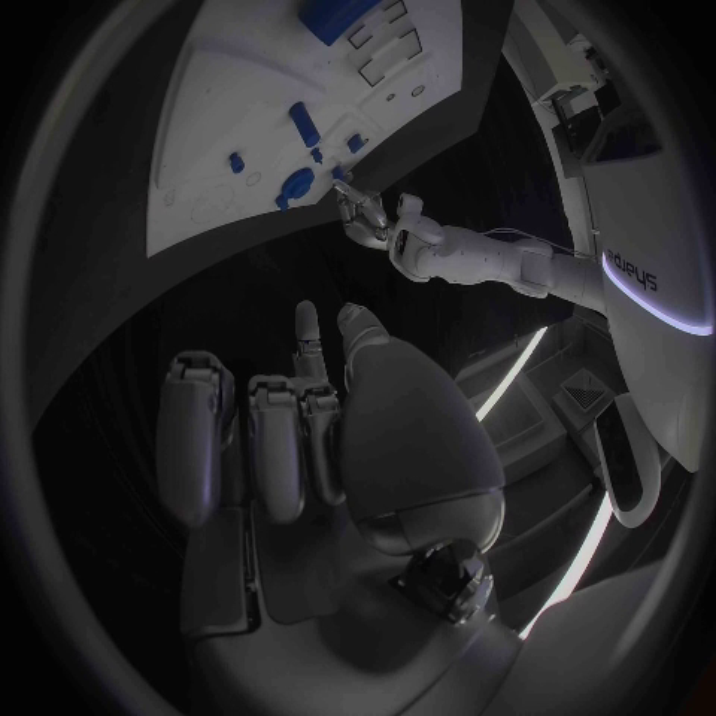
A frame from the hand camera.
depth reading for pixel 315,179: 31 cm
pixel 243,146 depth: 13 cm
line length pixel 243,146 to pixel 315,179: 20 cm
deeper of pixel 312,143 and pixel 367,167: Pixel 367,167
nearest pick (pixel 196,170, pixel 191,196): Pixel 196,170
